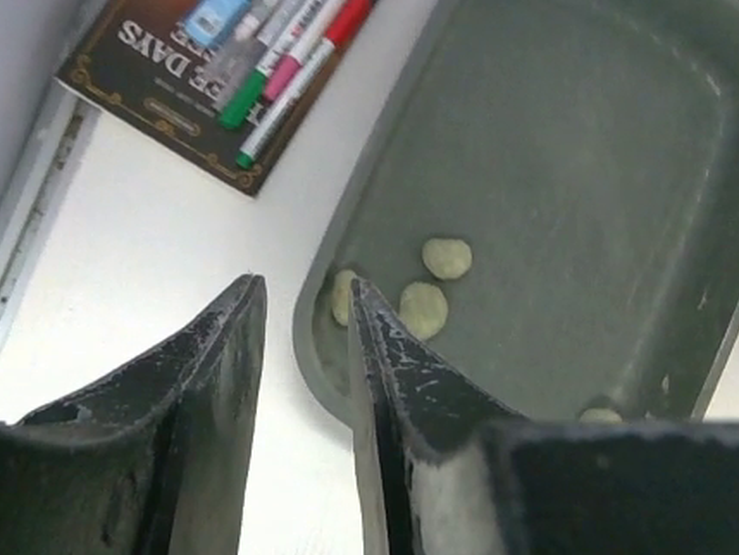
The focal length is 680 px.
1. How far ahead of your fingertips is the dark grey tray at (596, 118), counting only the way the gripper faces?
28 centimetres.
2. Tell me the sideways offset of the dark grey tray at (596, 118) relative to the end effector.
Right: 18 centimetres.
